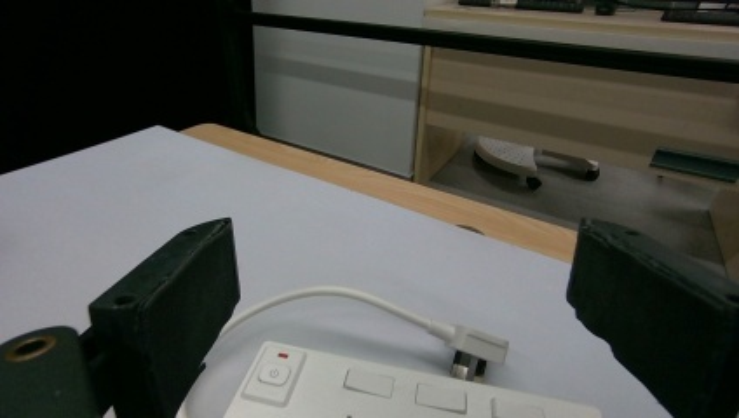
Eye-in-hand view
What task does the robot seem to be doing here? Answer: Probably handling a plug
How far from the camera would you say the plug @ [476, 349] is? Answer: Approx. 24.7 cm
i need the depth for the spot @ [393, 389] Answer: Approx. 22.9 cm
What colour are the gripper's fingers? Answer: Dark green or black
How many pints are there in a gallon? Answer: Eight pints
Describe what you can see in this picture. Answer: Two dark gripper fingers are held over a pale tabletop with a white power strip, a cable and a plug, with office furniture in the background.
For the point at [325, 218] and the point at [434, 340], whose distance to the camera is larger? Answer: The point at [325, 218]
